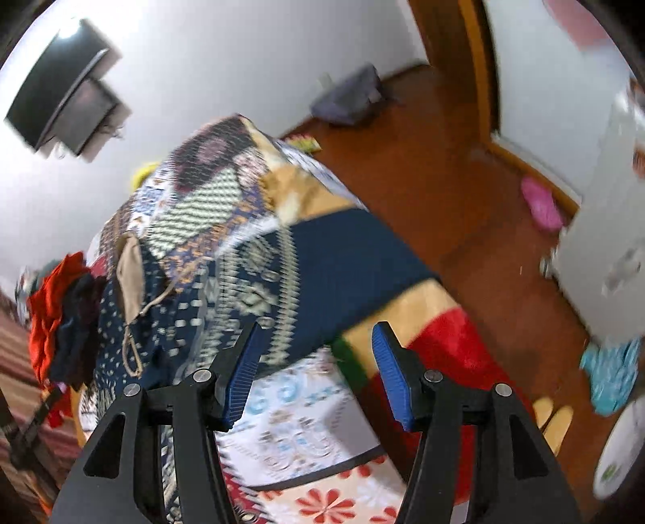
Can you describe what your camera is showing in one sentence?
My gripper's two blue-padded fingers are in front of a bed with a colourful patchwork cover and some clothes on it, in a room with a reddish-brown floor and a dark screen on a pale wall.
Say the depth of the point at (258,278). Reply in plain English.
Close to 23 cm.
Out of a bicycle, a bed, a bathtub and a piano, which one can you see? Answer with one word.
Bed
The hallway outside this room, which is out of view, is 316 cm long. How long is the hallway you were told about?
The hallway is 316 cm long.
